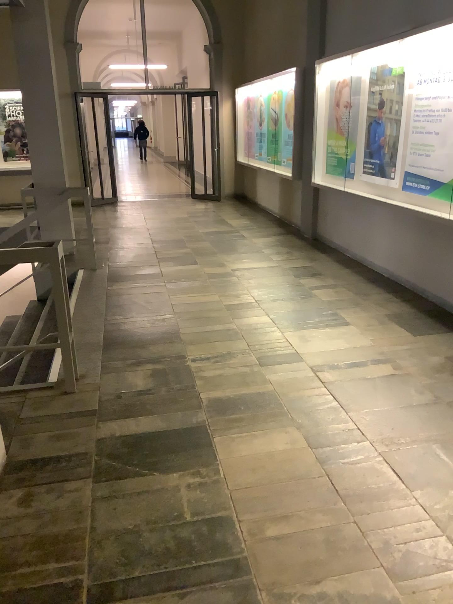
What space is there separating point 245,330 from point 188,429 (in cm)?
137

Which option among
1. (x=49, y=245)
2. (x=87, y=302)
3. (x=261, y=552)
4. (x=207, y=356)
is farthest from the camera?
(x=87, y=302)

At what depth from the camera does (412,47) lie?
165 inches

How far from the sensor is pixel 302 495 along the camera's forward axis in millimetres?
2139

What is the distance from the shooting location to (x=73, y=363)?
3.33m

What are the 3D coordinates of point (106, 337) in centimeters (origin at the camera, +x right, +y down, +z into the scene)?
(-91, 32, 381)

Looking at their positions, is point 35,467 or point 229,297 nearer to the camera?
point 35,467

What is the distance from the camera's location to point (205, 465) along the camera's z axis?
92.4 inches

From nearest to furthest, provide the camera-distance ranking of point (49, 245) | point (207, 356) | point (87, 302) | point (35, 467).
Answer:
1. point (35, 467)
2. point (49, 245)
3. point (207, 356)
4. point (87, 302)

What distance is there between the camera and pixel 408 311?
4.23 metres

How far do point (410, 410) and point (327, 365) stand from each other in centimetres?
67

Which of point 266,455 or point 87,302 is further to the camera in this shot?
point 87,302

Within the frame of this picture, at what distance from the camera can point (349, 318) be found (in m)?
4.06

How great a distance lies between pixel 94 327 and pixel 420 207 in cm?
288

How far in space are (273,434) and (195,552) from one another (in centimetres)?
83

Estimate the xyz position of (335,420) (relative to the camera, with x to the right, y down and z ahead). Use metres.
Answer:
(0.58, 0.66, 2.67)

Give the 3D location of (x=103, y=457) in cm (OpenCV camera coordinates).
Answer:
(-58, 78, 240)

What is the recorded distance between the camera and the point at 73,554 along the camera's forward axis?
1.87m

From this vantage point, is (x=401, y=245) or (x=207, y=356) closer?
(x=207, y=356)

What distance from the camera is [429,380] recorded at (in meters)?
3.08

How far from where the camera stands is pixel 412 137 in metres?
4.34

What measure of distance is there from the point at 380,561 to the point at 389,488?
0.40m

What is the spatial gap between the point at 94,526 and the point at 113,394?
1066 mm
